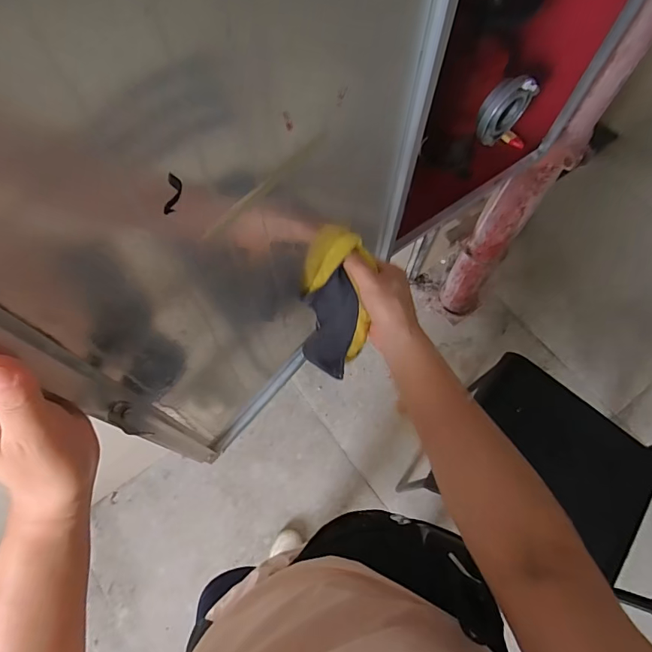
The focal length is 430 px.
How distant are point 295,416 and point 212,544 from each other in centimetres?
44.3

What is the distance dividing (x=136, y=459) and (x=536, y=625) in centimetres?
133.1

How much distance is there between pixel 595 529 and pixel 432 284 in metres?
0.940

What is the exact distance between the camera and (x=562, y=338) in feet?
5.223

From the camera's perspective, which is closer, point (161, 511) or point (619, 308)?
point (161, 511)

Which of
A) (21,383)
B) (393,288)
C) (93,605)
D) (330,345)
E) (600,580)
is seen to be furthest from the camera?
(93,605)

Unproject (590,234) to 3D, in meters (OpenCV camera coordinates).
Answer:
(1.044, -0.360, 1.712)

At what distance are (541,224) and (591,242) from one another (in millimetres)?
200

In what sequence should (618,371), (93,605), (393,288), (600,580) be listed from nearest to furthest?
(600,580), (393,288), (93,605), (618,371)

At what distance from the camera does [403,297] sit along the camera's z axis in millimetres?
444

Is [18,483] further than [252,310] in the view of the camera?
No

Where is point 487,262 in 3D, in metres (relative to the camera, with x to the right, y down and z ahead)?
(0.473, -0.186, 1.275)

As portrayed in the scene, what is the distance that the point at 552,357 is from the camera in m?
1.485

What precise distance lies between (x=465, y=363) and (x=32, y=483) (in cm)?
147.6

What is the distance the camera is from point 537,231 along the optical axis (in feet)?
5.564

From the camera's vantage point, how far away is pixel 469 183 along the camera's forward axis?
2.628 feet

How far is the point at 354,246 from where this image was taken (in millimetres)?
462

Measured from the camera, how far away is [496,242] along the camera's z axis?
1.187 meters

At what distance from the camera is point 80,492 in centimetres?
25.0

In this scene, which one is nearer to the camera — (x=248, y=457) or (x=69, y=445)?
(x=69, y=445)

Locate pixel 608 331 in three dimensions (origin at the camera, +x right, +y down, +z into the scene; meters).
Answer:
(1.009, 0.020, 1.550)

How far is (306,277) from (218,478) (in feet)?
3.472

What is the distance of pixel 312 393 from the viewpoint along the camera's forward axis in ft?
4.812
